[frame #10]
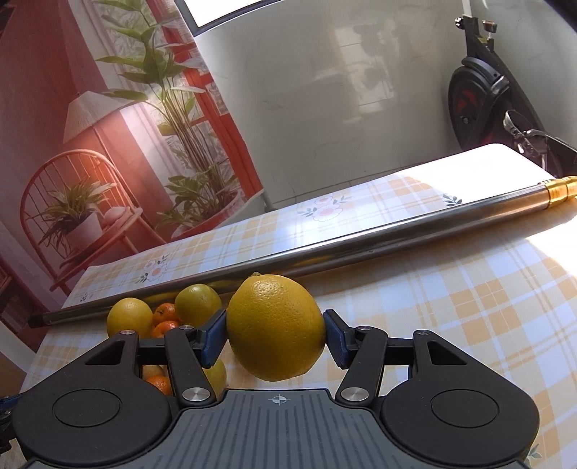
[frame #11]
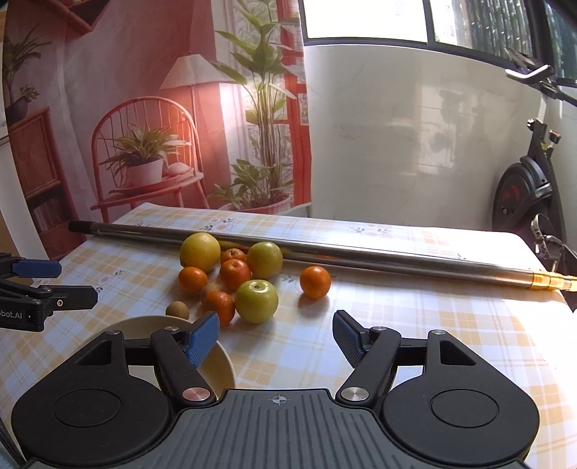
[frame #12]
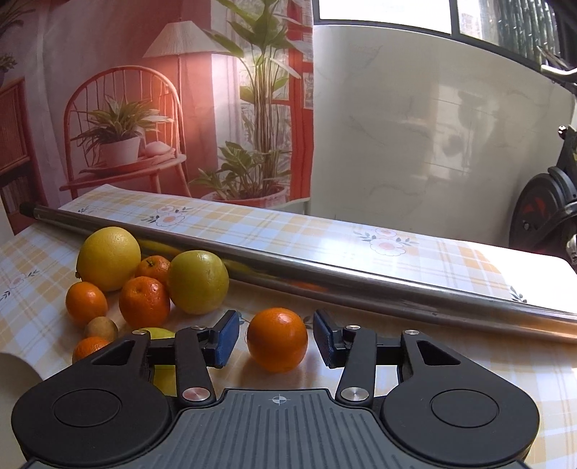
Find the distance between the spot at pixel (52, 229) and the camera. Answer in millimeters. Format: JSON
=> {"result_mm": 329}
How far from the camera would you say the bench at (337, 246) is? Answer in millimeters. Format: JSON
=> {"result_mm": 271}
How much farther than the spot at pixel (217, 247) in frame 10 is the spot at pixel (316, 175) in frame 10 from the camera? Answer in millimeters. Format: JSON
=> {"result_mm": 948}
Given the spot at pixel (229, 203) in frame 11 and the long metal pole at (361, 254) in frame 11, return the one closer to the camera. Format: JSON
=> {"result": "long metal pole at (361, 254) in frame 11"}
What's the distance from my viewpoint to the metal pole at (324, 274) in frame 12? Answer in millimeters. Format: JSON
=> {"result_mm": 190}
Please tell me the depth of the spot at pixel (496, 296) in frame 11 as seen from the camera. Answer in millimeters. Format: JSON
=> {"result_mm": 262}
